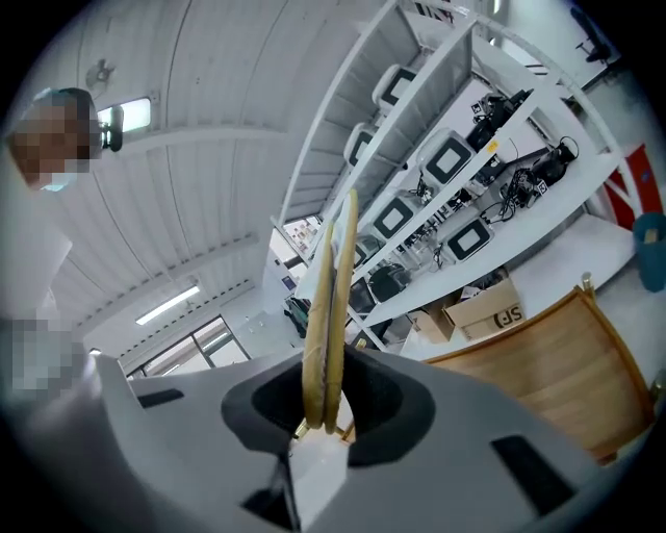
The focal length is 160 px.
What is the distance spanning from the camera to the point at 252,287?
4.23m

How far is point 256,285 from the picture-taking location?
4323 millimetres

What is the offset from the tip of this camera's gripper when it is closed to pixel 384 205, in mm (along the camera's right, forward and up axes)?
(322, 760, 441)

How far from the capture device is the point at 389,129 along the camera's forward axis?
572mm

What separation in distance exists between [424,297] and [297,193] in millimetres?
1261

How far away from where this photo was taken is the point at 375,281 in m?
1.36

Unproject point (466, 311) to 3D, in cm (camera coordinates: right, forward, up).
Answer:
(77.1, 72.1, -23.1)

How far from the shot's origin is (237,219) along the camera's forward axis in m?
2.26

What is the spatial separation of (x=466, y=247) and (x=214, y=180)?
2.47 metres

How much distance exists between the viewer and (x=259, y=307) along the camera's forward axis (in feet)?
13.27

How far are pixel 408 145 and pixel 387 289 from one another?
3.791 feet

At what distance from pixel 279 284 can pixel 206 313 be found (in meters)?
2.17

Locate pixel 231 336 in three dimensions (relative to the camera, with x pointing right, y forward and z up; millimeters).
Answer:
(-2597, 3544, -1712)

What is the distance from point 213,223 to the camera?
1.95m

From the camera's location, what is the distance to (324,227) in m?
1.11

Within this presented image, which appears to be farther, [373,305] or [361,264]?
[373,305]

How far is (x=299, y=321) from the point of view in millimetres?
4049

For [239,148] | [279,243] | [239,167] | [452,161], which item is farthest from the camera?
[279,243]

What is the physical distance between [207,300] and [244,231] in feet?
7.21

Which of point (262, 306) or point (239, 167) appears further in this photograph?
point (262, 306)

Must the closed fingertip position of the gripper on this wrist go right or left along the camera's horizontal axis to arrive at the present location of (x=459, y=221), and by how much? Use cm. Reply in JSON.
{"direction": "right", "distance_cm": 73.0}

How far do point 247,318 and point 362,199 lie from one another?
12.133ft

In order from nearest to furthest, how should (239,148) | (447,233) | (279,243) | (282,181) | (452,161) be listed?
(452,161), (447,233), (239,148), (282,181), (279,243)

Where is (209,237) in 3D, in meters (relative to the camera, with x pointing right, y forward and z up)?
(-1.901, 2.087, 0.522)

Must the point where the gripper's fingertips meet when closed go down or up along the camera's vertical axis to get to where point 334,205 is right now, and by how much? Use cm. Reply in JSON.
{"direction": "up", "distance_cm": 47.5}

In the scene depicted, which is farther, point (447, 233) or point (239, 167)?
point (239, 167)

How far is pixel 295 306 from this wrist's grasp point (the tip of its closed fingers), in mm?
4155
